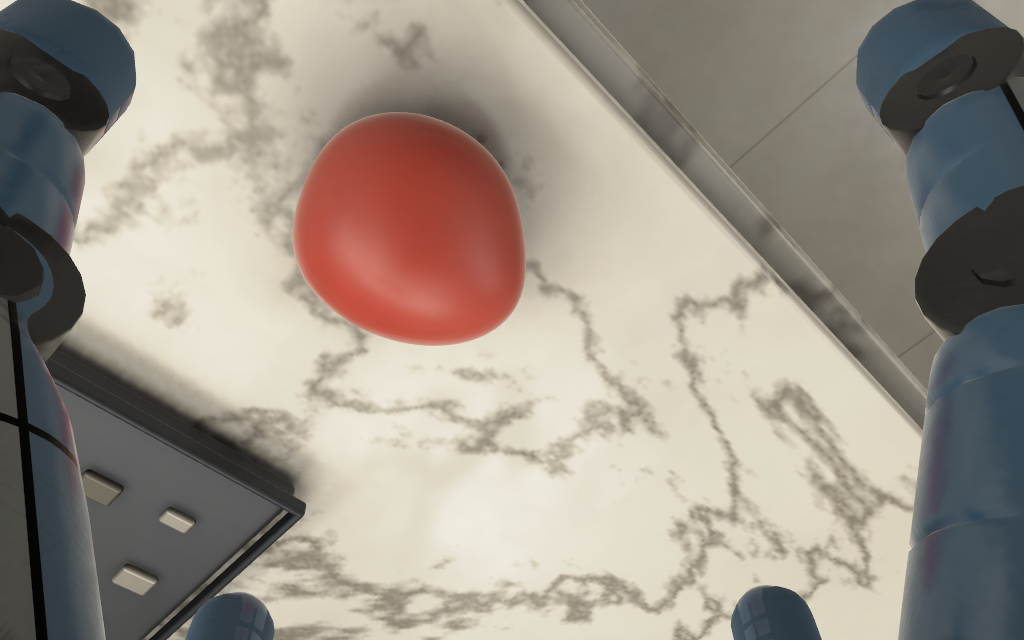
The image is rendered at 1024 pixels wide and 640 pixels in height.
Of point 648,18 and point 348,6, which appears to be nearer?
point 348,6

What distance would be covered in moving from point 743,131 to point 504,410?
42.09 inches

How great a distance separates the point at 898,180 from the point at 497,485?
4.085ft

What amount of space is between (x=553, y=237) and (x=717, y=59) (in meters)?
1.029

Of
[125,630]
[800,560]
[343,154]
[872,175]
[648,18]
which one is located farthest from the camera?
[872,175]

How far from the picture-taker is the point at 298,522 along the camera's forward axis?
1.119 feet

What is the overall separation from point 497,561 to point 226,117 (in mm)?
241

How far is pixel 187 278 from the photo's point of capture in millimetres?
272

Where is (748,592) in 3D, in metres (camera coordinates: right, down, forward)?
(0.054, 0.062, 0.168)

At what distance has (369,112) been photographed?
0.807 ft

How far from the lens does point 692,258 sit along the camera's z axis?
0.286 metres

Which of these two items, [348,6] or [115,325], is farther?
[115,325]

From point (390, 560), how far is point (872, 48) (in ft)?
1.050

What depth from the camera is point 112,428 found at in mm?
290

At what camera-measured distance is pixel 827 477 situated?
35.5cm

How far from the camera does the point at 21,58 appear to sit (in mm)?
83

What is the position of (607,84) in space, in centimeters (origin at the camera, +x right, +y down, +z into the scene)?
(3.7, -9.2, 28.8)

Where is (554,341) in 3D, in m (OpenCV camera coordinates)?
(0.017, 0.009, 0.301)

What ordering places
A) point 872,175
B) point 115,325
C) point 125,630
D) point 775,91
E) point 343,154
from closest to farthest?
point 343,154
point 115,325
point 125,630
point 775,91
point 872,175

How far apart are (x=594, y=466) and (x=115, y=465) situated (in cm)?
20.4

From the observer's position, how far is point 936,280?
0.067m

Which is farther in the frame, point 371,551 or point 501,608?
point 501,608

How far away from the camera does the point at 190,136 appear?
245 mm
